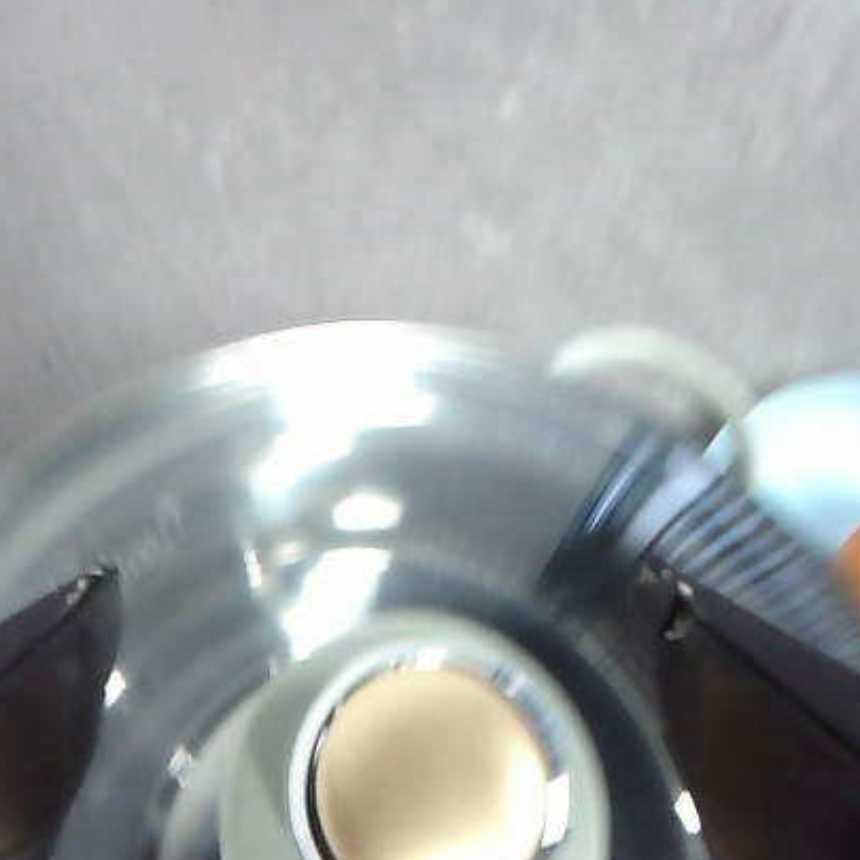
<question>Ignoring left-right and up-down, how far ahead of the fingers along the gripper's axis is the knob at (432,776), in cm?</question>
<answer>1.3</answer>
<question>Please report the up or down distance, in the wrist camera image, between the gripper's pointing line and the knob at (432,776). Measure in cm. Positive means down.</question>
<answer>+4.3</answer>
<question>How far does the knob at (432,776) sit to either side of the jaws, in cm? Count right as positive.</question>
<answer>+0.9</answer>
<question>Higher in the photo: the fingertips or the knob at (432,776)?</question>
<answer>the fingertips</answer>
